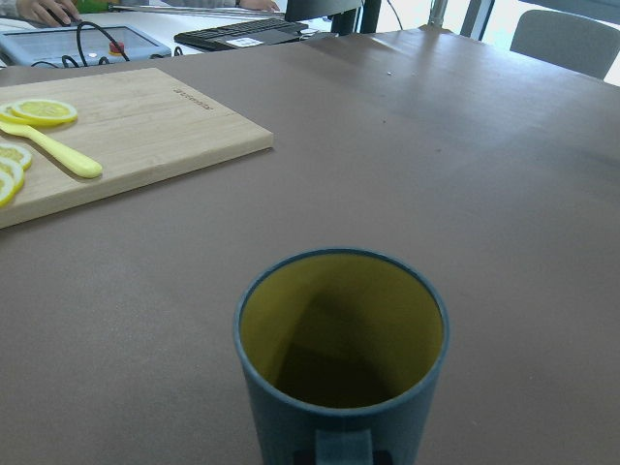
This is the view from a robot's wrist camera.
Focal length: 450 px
Operator: Give the depth of the spot at pixel <292, 134> relative to the camera. Tell me briefly.
Robot: Approximately 552 mm.
Operator: Give me the range from the camera to the spot at pixel <441, 318>. Tell me briefly.
Robot: Around 161 mm.
Operator: Report the depth difference of the spot at pixel <297, 54> with respect to the spot at pixel <463, 359>. Tell me briefly.
Robot: Around 546 mm, I think.
Operator: What's farther from the viewpoint: the spot at pixel <143, 63> or the spot at pixel <471, 92>? Tell me briefly.
Robot: The spot at pixel <471, 92>, it's more distant.
